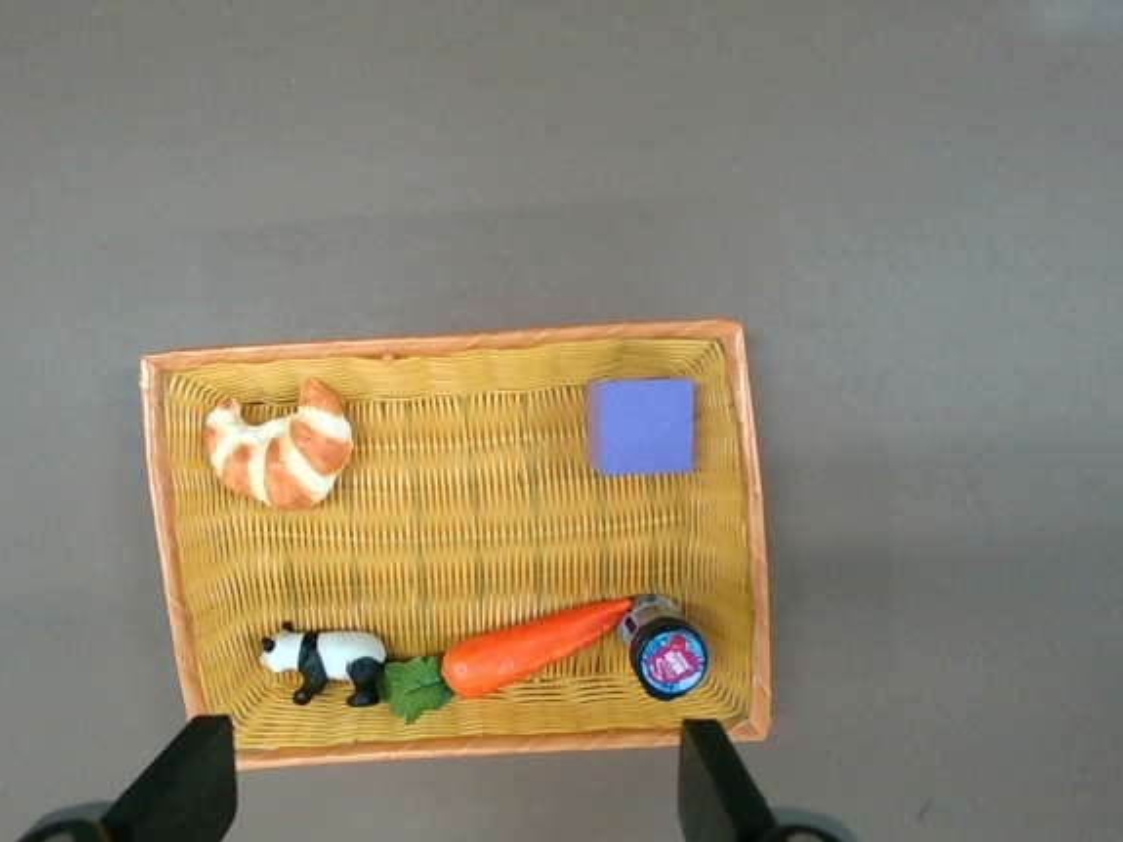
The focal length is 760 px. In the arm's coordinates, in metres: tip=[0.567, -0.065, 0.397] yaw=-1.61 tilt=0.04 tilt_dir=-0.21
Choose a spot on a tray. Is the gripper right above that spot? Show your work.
Tray: pixel (469, 522)
Spot straight below the gripper: (488, 534)
Error right in the image: about -0.014 m
Error up in the image: about 0.009 m
Image right, in the arm's axes = (cos(yaw), sin(yaw)) = (cos(-1.61), sin(-1.61)) = (-0.039, -0.999)
Image up, in the arm's axes = (-sin(yaw), cos(yaw)) = (0.999, -0.039)
Move = error right * image right + error up * image up = -0.014 * (-0.039, -0.999) + 0.009 * (0.999, -0.039) = (0.010, 0.014) m
New position = tip + move = (0.567, -0.065) + (0.010, 0.014) = (0.577, -0.051) m
Distance to move = sqrt(0.010^2 + 0.014^2) = 0.017 m
Lined up (within 0.02 m)? 0.017 < 0.02, so yes
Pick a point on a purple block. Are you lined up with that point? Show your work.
Purple block: pixel (639, 421)
Spot straight below the gripper: (488, 534)
Error right in the image: about 0.100 m
Error up in the image: about 0.080 m
Image right, in the arm's axes = (cos(yaw), sin(yaw)) = (cos(-1.61), sin(-1.61)) = (-0.039, -0.999)
Image up, in the arm's axes = (-sin(yaw), cos(yaw)) = (0.999, -0.039)
Move = error right * image right + error up * image up = 0.100 * (-0.039, -0.999) + 0.080 * (0.999, -0.039) = (0.076, -0.103) m
New position = tip + move = (0.567, -0.065) + (0.076, -0.103) = (0.643, -0.168) m
Distance to move = sqrt(0.076^2 + (-0.103)^2) = 0.128 m
Lined up (within 0.02 m)? 0.128 >= 0.02, so no
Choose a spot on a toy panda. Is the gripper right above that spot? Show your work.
Toy panda: pixel (327, 655)
Spot straight below the gripper: (488, 534)
Error right in the image: about -0.116 m
Error up in the image: about -0.081 m
Image right, in the arm's axes = (cos(yaw), sin(yaw)) = (cos(-1.61), sin(-1.61)) = (-0.039, -0.999)
Image up, in the arm's axes = (-sin(yaw), cos(yaw)) = (0.999, -0.039)
Move = error right * image right + error up * image up = -0.116 * (-0.039, -0.999) + (-0.081) * (0.999, -0.039) = (-0.076, 0.119) m
New position = tip + move = (0.567, -0.065) + (-0.076, 0.119) = (0.491, 0.054) m
Distance to move = sqrt((-0.076)^2 + 0.119^2) = 0.141 m
Lined up (within 0.02 m)? 0.141 >= 0.02, so no
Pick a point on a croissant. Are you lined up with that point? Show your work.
Croissant: pixel (284, 460)
Spot straight below the gripper: (488, 534)
Error right in the image: about -0.135 m
Error up in the image: about 0.059 m
Image right, in the arm's axes = (cos(yaw), sin(yaw)) = (cos(-1.61), sin(-1.61)) = (-0.039, -0.999)
Image up, in the arm's axes = (-sin(yaw), cos(yaw)) = (0.999, -0.039)
Move = error right * image right + error up * image up = -0.135 * (-0.039, -0.999) + 0.059 * (0.999, -0.039) = (0.064, 0.133) m
New position = tip + move = (0.567, -0.065) + (0.064, 0.133) = (0.631, 0.068) m
Distance to move = sqrt(0.064^2 + 0.133^2) = 0.148 m
Lined up (within 0.02 m)? 0.148 >= 0.02, so no
